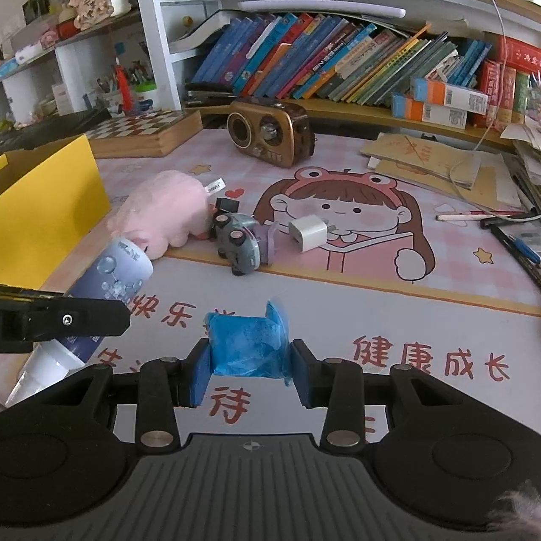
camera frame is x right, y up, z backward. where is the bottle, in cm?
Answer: (-7.7, -0.8, -16.2)
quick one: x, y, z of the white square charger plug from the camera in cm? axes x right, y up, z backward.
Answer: (5.5, 3.5, -28.9)
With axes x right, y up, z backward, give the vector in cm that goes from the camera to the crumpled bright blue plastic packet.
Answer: (0.0, -3.2, -13.8)
